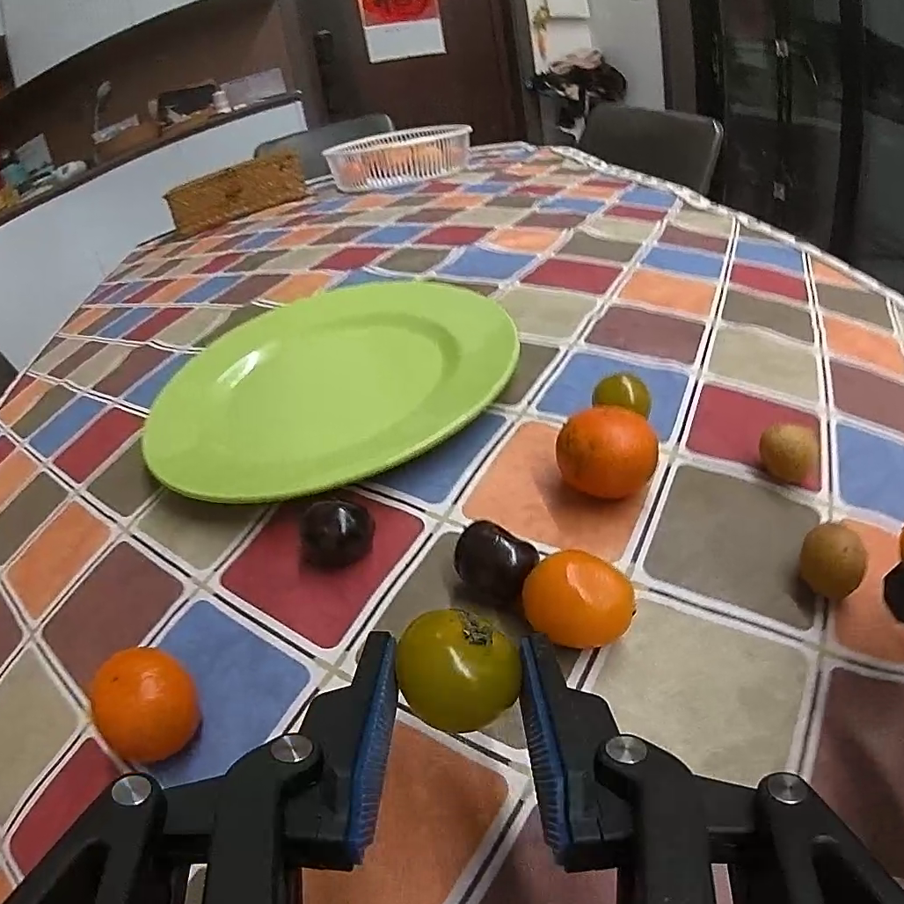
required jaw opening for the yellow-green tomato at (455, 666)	1.1 inches
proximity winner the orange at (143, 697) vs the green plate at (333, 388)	the orange
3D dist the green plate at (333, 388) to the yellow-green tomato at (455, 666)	8.9 inches
